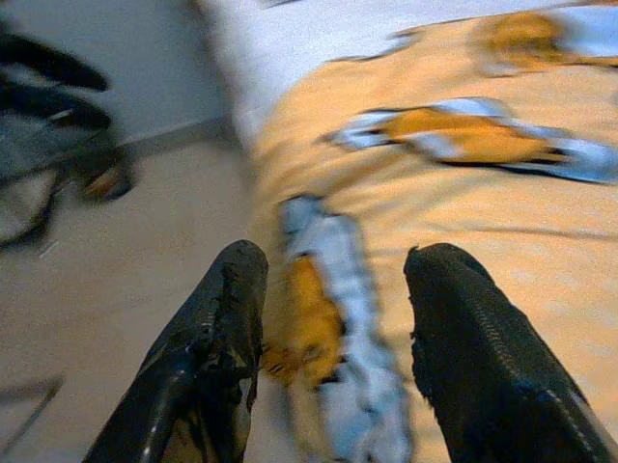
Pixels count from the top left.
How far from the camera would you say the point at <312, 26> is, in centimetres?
Estimated at 69.4 centimetres.
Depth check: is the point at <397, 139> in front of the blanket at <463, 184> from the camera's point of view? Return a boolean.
false
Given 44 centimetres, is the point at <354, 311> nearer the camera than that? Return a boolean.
true
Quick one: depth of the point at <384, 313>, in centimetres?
27.4 centimetres from the camera.
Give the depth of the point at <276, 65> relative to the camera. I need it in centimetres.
I'd say 62.7 centimetres.
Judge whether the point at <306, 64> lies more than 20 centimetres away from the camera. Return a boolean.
true
